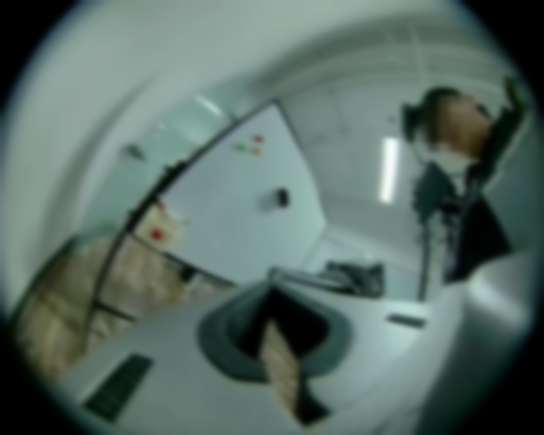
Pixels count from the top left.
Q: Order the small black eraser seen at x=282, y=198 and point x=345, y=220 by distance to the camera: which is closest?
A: The small black eraser seen at x=282, y=198
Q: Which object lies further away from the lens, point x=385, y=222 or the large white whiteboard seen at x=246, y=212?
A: Point x=385, y=222
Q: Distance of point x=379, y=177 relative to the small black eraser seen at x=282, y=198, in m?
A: Approximately 2.71 metres
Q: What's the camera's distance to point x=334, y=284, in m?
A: Approximately 0.15 metres
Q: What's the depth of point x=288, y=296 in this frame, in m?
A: Approximately 0.08 metres
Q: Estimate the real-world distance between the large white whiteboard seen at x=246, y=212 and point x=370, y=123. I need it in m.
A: Approximately 2.41 metres
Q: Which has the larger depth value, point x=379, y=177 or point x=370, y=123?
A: Point x=379, y=177
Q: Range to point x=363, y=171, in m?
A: Approximately 2.32 metres
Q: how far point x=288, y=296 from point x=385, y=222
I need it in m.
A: Approximately 3.66 metres
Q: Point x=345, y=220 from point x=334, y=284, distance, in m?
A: Approximately 3.51 metres
